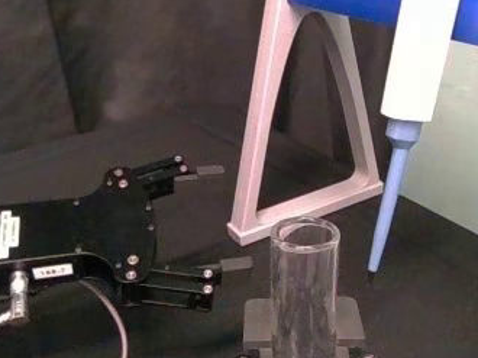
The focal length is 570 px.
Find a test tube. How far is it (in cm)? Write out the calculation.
Location: (313, 271)
Opposite edges: (274, 324), (335, 324)
Size in the image = 335 − 274 = 61 px
True size ≈ 1.5 cm
Distance from the camera = focal length × true size / size in the image = 570 × 1.5 / 61 = 14.0 cm
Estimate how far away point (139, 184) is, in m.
0.363
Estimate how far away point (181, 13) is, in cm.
78.0
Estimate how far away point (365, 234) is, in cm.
52.0
